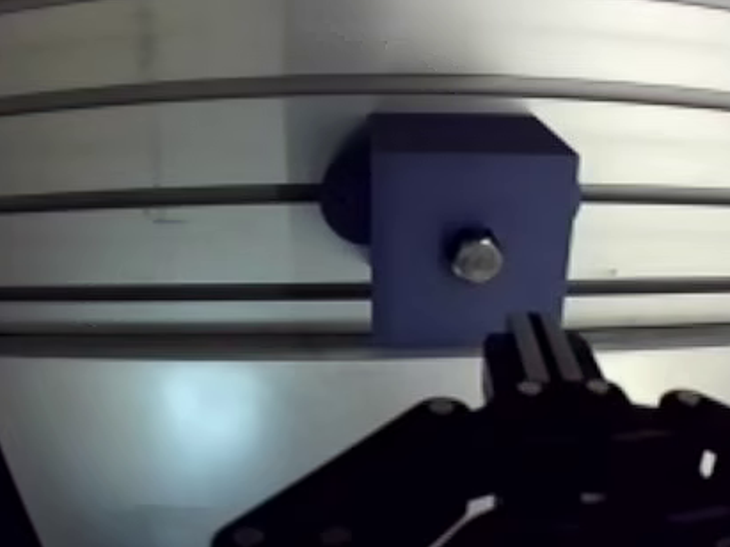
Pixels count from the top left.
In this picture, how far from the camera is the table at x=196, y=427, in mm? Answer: Its depth is about 352 mm.
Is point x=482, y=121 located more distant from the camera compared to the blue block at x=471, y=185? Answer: Yes.
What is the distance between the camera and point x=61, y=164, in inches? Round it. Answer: I'd say 12 in.
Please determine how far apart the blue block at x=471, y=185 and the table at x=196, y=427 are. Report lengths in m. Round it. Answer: It comes to 0.21 m.
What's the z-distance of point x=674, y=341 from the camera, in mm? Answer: Depth: 337 mm.
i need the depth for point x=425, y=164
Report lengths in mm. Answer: Close to 234 mm.
